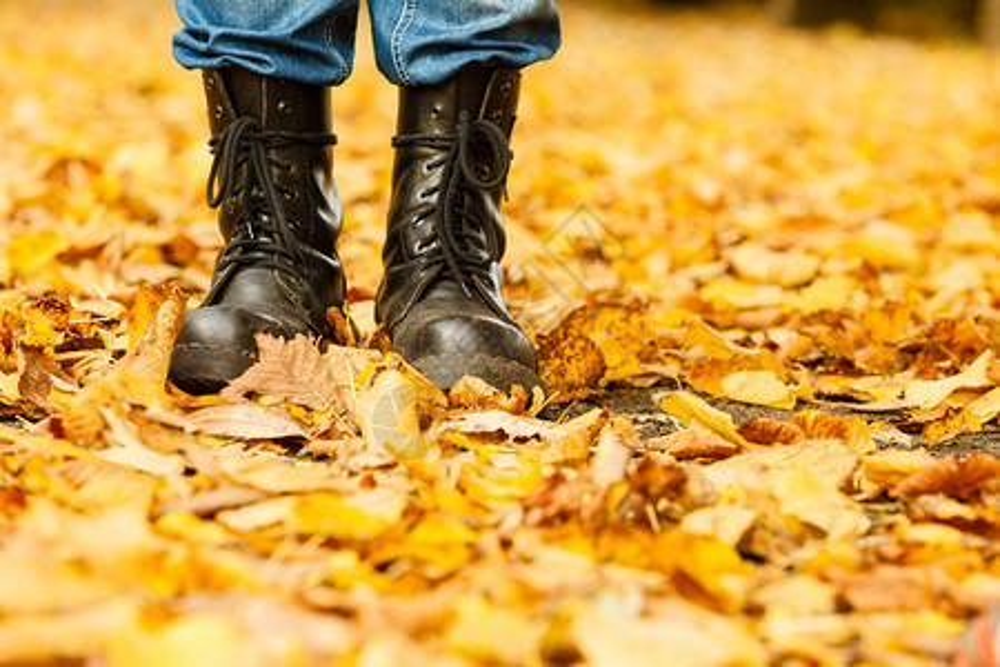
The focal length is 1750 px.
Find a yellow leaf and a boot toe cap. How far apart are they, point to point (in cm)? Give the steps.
Yellow leaf: pixel (347, 514), depth ≈ 101.6 cm
Boot toe cap: pixel (470, 352), depth ≈ 126.6 cm
Difference across the image ≈ 11.3 cm
Depth difference = 126.6 - 101.6 = 25.0 cm
Total distance = √(difference across the image² + depth difference²) = √(11.3² + 25.0²) = 27.4 cm
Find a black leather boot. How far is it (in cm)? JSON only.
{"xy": [454, 234], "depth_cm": 135.0}
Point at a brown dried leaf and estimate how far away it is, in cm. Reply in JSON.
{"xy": [247, 421], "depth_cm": 118.7}
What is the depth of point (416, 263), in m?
1.349
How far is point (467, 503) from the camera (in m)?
1.068
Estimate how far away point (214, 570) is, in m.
0.950
